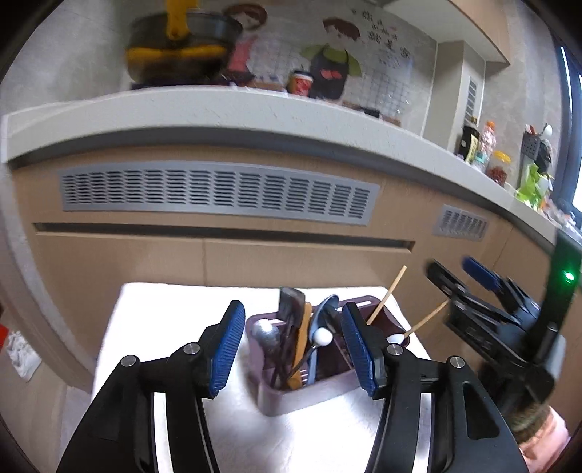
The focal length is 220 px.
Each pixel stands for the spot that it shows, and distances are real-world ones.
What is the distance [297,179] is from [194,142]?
0.164 m

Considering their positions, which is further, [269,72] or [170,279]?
[269,72]

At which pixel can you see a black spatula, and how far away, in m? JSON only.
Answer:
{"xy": [291, 302], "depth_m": 0.224}

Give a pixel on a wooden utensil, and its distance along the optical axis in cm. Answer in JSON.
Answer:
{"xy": [302, 342], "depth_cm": 23.4}

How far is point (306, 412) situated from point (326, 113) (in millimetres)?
398

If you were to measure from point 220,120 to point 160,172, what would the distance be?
0.122 m

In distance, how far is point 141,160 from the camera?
261 millimetres

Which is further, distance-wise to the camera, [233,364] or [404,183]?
[404,183]

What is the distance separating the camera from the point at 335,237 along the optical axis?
0.420 m

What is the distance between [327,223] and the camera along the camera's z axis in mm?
385

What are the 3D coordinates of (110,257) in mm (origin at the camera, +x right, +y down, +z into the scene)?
(-348, 22, 326)

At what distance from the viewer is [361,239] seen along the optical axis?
43.5 cm

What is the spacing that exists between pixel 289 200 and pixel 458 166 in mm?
354

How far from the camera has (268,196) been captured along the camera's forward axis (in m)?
0.338

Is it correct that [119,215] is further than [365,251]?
No

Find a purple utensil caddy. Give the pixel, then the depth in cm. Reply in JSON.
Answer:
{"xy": [291, 394], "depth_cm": 17.4}

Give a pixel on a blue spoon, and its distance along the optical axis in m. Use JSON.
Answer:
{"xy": [322, 312], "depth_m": 0.230}

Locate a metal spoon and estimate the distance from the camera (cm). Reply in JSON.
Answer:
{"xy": [263, 336], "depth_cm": 21.8}

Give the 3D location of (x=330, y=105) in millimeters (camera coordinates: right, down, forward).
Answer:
(52, -191, 258)

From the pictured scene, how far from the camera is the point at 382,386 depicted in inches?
2.61

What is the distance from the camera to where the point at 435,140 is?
811 millimetres

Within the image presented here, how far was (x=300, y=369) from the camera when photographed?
23.6 centimetres

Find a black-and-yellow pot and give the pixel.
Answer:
(178, 54)
